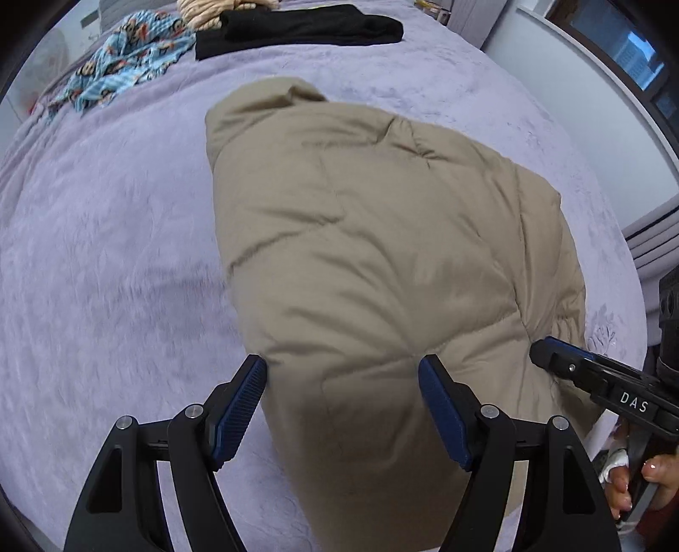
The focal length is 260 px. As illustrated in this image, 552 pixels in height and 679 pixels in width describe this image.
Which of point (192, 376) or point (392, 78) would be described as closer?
point (192, 376)

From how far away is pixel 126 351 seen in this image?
17.5 centimetres

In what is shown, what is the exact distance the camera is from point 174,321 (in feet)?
0.599

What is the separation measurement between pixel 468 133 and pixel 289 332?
0.373 m

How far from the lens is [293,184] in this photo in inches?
5.50

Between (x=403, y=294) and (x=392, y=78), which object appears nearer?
(x=403, y=294)

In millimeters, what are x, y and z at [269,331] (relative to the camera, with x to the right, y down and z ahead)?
(-35, 20, 124)

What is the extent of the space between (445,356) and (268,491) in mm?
166

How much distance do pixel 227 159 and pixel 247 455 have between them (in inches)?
8.69

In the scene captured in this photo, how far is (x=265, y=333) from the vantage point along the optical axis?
0.125 metres

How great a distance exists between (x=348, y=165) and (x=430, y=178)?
0.052 m

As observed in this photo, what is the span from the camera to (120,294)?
17.8cm

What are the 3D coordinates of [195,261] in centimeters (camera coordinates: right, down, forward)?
(-12.0, -2.3, 19.2)

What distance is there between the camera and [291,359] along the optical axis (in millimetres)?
118

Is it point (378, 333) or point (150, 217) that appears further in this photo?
point (150, 217)

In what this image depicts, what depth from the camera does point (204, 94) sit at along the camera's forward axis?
284mm

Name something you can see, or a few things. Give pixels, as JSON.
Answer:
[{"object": "purple bedspread", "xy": [106, 254]}]

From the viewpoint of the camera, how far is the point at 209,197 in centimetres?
22.1
